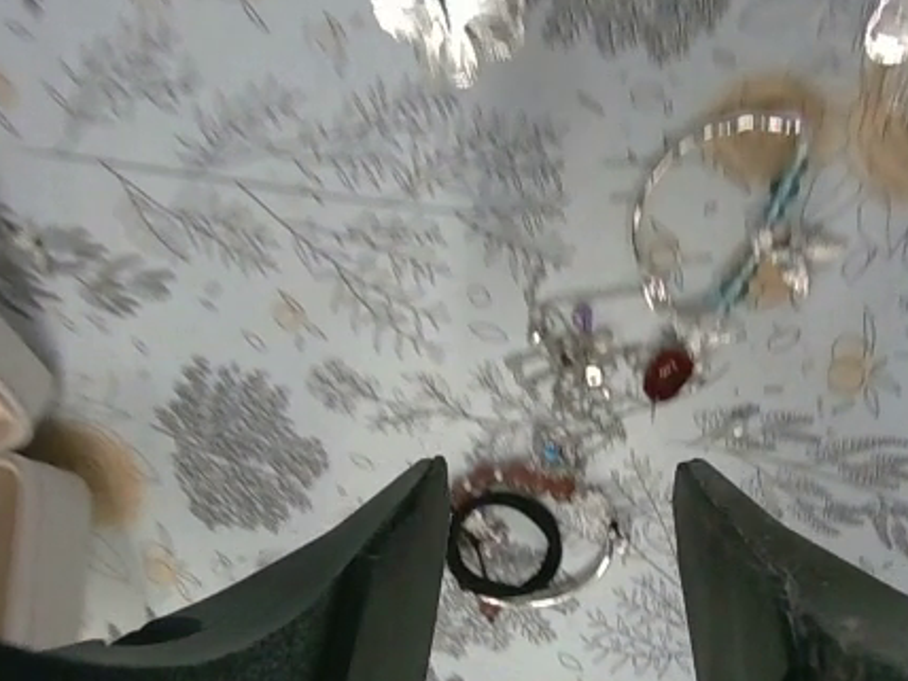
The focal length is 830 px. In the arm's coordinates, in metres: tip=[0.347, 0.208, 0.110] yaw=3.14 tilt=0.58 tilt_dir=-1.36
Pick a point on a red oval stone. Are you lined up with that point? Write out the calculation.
Red oval stone: pixel (669, 372)
Where the gripper would land: (612, 329)
Gap right in the picture ≈ 0.017 m
Gap up in the picture ≈ -0.012 m
Picture right, in the arm's axes = (cos(yaw), sin(yaw)) = (cos(3.14), sin(3.14)) = (-1.000, 0.002)
Picture up, in the arm's axes = (-sin(yaw), cos(yaw)) = (-0.002, -1.000)
Move = gap right · picture right + gap up · picture up = 0.017 · (-1.000, 0.002) + (-0.012) · (-0.002, -1.000) = (-0.017, 0.012) m
New position = tip + move = (0.347, 0.208) + (-0.017, 0.012) = (0.330, 0.220) m
Length of the move = √((-0.017)² + 0.012²) = 0.021 m
Lined up (within 0.02 m)? 0.021 ≥ 0.02, so no
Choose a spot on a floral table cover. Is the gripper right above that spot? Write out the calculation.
Floral table cover: pixel (268, 242)
Where the gripper would land: (612, 329)
Gap right in the picture ≈ -0.104 m
Gap up in the picture ≈ 0.024 m
Picture right, in the arm's axes = (cos(yaw), sin(yaw)) = (cos(3.14), sin(3.14)) = (-1.000, 0.002)
Picture up, in the arm's axes = (-sin(yaw), cos(yaw)) = (-0.002, -1.000)
Move = gap right · picture right + gap up · picture up = -0.104 · (-1.000, 0.002) + 0.024 · (-0.002, -1.000) = (0.104, -0.024) m
New position = tip + move = (0.347, 0.208) + (0.104, -0.024) = (0.451, 0.184) m
Length of the move = √(0.104² + (-0.024)²) = 0.107 m
Lined up (within 0.02 m)? 0.107 ≥ 0.02, so no
